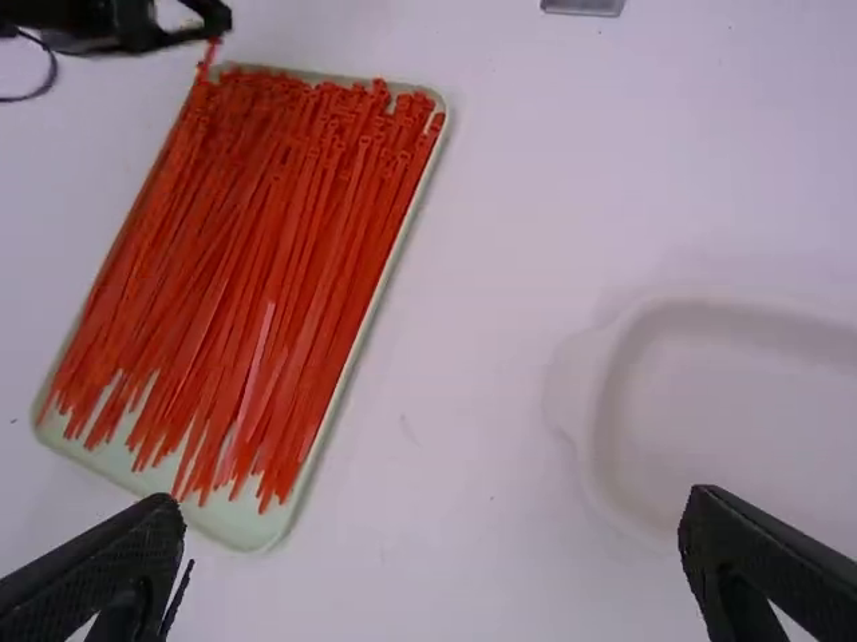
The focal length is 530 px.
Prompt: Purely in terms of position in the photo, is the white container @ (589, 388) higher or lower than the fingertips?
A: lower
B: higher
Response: B

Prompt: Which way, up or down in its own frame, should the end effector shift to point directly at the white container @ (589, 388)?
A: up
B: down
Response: B

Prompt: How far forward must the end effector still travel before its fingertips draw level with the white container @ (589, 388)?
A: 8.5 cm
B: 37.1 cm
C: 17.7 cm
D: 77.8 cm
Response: C

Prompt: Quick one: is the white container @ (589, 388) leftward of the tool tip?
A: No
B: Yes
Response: A

